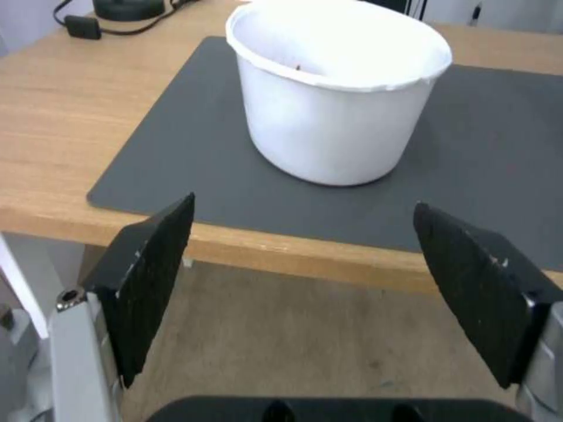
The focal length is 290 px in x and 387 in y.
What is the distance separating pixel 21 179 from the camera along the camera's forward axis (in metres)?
0.27

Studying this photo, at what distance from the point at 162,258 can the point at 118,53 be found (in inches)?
19.48

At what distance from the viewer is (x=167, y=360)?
3.229 feet

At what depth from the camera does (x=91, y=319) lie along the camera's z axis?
70 mm

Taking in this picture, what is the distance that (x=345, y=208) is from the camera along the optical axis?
27.4 cm

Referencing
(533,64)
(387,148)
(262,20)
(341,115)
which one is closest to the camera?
(341,115)

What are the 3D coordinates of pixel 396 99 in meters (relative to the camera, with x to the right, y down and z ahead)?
(0.095, -0.071, 0.234)

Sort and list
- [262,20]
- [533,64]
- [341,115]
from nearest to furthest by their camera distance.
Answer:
[341,115]
[262,20]
[533,64]

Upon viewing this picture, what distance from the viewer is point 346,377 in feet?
3.24

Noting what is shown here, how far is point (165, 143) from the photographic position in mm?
323

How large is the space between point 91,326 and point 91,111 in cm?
36.6

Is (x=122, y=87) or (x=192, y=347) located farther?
(x=192, y=347)

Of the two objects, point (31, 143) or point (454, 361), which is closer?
point (31, 143)

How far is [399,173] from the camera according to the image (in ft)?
1.03

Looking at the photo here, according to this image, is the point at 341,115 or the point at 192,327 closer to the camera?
the point at 341,115

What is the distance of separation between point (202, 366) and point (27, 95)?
2.630ft

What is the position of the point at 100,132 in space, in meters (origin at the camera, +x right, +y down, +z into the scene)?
(-0.210, -0.071, 0.329)

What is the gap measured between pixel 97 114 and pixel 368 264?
1.140 ft

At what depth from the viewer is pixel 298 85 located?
227 millimetres

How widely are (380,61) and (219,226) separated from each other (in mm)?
267

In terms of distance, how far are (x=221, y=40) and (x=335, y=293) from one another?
890 millimetres

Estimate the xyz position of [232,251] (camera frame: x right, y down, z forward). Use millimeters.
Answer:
(-42, 25, 248)

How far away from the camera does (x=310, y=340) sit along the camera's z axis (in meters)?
1.06
